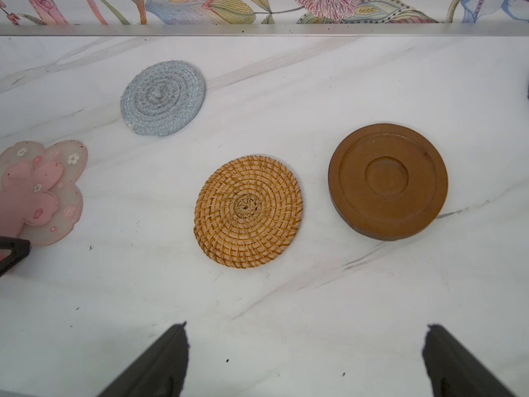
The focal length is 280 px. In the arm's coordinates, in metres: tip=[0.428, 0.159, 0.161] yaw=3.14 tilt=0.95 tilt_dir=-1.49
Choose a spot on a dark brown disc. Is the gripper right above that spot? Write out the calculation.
Dark brown disc: at (387, 182)
Spot straight below the gripper: (327, 345)
Offset right in the image ≈ 0.061 m
Offset up in the image ≈ 0.128 m
Image right, in the arm's axes = (cos(yaw), sin(yaw)) = (cos(3.14), sin(3.14)) = (-1.000, 0.002)
Image up, in the arm's axes = (-sin(yaw), cos(yaw)) = (-0.002, -1.000)
Move = offset right · image right + offset up · image up = 0.061 · (-1.000, 0.002) + 0.128 · (-0.002, -1.000) = (-0.061, -0.128) m
Target = tip + move = (0.428, 0.159) + (-0.061, -0.128) = (0.367, 0.031) m
Distance to move = √((-0.061)² + (-0.128)²) = 0.142 m
Lined up (within 0.02 m)? 0.142 ≥ 0.02, so no
